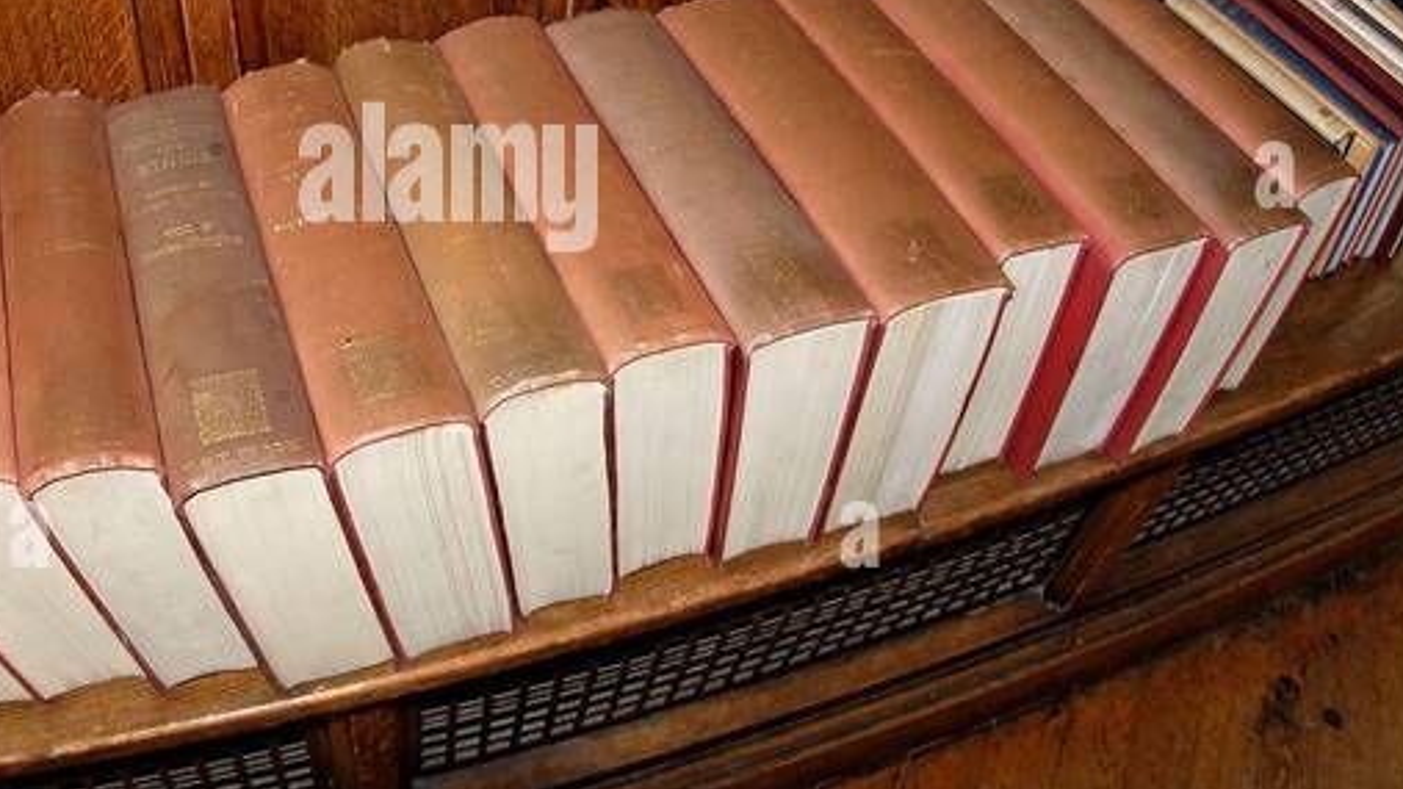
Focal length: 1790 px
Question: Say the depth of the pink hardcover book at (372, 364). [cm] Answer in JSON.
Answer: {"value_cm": 85.4}

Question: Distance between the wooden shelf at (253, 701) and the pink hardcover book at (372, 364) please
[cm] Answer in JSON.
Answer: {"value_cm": 23.5}

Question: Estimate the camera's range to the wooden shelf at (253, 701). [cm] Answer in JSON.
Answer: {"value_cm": 97.5}

